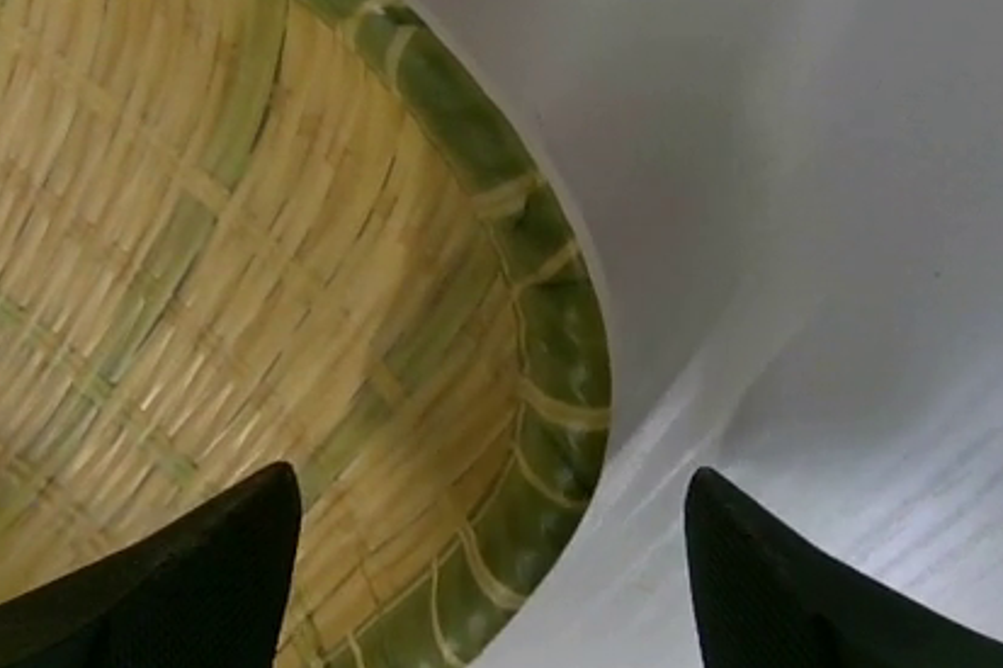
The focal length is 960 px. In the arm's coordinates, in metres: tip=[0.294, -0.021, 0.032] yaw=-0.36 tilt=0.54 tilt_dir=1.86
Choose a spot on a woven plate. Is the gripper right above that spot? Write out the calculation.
Woven plate: at (125, 207)
Spot straight below the gripper: (489, 486)
Gap right in the picture ≈ -0.071 m
Gap up in the picture ≈ 0.035 m
Picture right, in the arm's axes = (cos(yaw), sin(yaw)) = (cos(-0.36), sin(-0.36)) = (0.936, -0.352)
Picture up, in the arm's axes = (-sin(yaw), cos(yaw)) = (0.352, 0.936)
Move = gap right × picture right + gap up × picture up = -0.071 × (0.936, -0.352) + 0.035 × (0.352, 0.936) = (-0.054, 0.058) m
Goal = tip + move = (0.294, -0.021) + (-0.054, 0.058) = (0.240, 0.037) m
Length of the move = √((-0.054)² + 0.058²) = 0.079 m
Lined up (within 0.02 m)? 0.079 ≥ 0.02, so no
